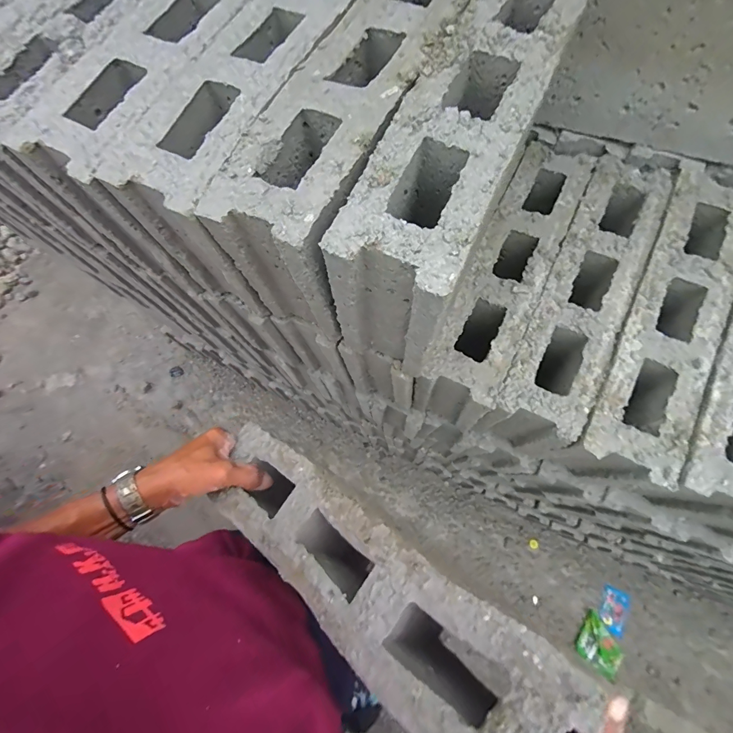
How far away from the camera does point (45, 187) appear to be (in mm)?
370

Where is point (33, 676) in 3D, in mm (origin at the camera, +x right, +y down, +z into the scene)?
(-152, 142, 171)

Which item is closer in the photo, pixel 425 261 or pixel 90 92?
pixel 425 261

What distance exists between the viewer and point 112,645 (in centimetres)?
20.5

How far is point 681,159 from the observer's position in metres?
0.506

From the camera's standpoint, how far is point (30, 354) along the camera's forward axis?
5.530 feet

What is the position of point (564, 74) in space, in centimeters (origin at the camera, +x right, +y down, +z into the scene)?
(25.8, -38.0, 48.5)

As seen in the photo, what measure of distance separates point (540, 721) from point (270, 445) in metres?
0.322

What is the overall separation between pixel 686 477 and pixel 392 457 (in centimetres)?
106.5

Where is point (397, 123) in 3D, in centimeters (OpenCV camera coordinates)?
(2.4, -19.0, 29.1)

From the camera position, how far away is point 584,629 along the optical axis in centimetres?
119.1

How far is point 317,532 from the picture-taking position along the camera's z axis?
1.246 ft

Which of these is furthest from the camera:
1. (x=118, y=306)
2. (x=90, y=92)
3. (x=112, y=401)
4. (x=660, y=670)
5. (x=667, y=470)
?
(x=118, y=306)

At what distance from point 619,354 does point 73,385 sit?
1942 millimetres

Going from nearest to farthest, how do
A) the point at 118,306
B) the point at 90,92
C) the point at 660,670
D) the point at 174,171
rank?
1. the point at 174,171
2. the point at 90,92
3. the point at 660,670
4. the point at 118,306

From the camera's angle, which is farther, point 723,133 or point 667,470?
point 723,133

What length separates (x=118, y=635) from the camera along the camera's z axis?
21.4cm

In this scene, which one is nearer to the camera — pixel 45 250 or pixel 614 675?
pixel 614 675

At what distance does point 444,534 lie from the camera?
4.278 feet

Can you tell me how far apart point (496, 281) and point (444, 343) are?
0.110 m

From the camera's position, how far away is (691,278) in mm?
443

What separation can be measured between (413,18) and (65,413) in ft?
6.064

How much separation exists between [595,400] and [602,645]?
1230mm
